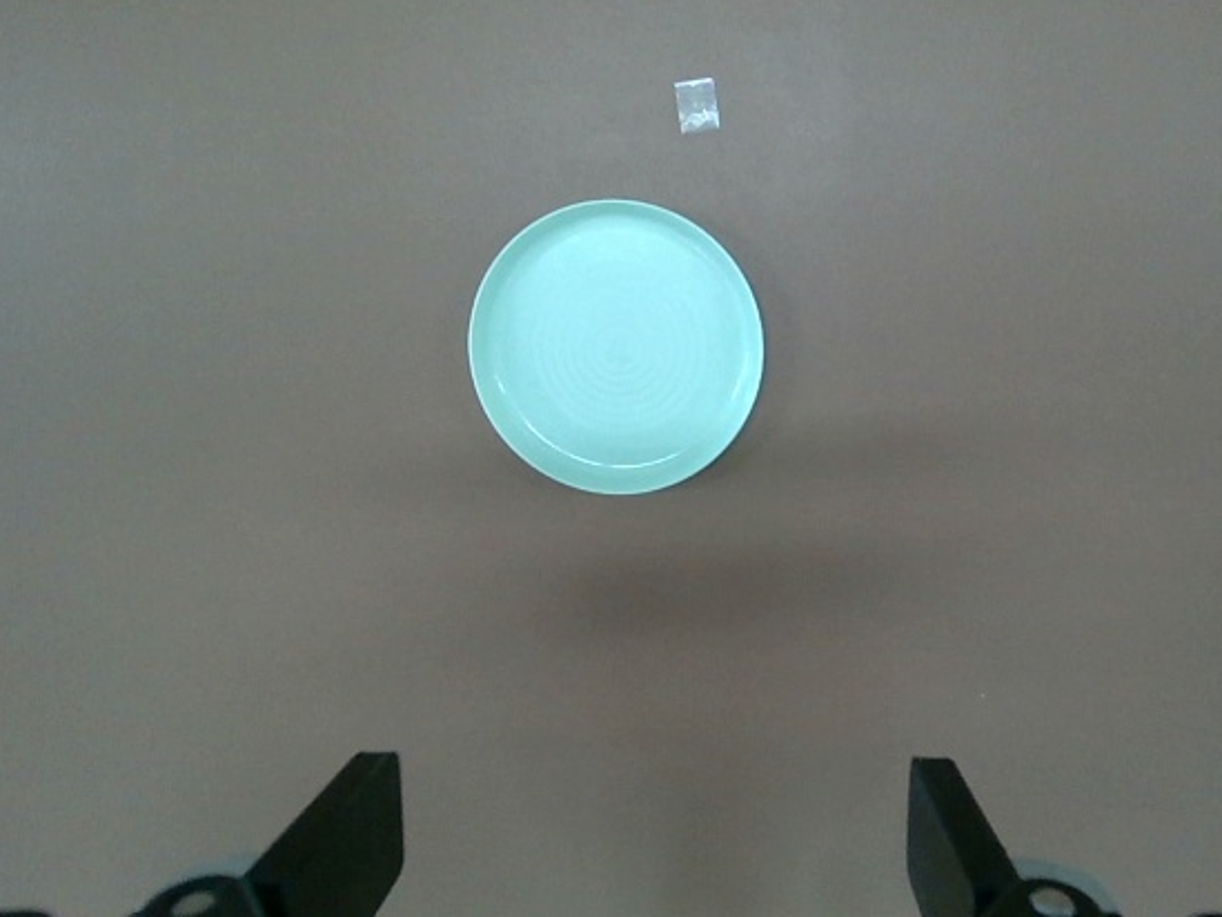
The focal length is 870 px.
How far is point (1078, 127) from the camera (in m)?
0.520
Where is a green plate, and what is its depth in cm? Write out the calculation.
Position in the image: (613, 328)
Opposite edges: (468, 347), (762, 347)
Apparent size = 762 − 468 = 294 px
True size ≈ 18.4 cm
Depth = focal length × true size ÷ apparent size = 870 × 18.4 ÷ 294 = 54.4 cm
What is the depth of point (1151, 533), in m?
0.577
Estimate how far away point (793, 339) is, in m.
0.550
